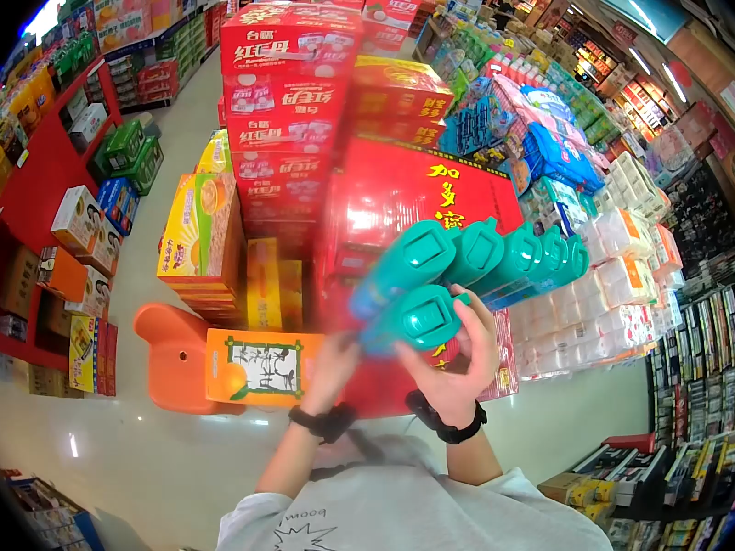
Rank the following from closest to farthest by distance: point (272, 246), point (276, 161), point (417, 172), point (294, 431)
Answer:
point (294, 431), point (417, 172), point (276, 161), point (272, 246)

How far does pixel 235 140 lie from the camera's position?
58.3 cm

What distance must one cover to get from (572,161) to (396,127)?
1.220 metres

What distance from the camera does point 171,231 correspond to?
651 millimetres

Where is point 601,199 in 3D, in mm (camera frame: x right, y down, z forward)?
(1428, -470, 1239)

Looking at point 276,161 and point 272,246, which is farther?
point 272,246

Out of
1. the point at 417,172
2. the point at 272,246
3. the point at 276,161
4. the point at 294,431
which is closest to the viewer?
the point at 294,431

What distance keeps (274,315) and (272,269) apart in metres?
0.166

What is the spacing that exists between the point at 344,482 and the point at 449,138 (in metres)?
2.197

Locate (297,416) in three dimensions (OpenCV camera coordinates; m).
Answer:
(-0.100, 0.195, 0.350)

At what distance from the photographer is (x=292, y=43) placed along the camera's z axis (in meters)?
0.376

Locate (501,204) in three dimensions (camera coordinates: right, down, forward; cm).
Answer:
(29.8, -15.9, 56.9)

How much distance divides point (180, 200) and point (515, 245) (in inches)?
33.60

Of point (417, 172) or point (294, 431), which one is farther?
point (417, 172)

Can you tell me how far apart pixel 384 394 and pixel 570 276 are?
0.377 m

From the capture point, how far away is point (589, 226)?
91.8cm

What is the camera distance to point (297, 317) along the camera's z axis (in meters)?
1.128

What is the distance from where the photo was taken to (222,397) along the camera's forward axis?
2.121ft

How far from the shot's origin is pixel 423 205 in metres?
0.507

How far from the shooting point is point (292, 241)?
1122mm

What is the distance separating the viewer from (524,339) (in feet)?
4.011

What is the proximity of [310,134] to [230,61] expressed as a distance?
11.05 inches
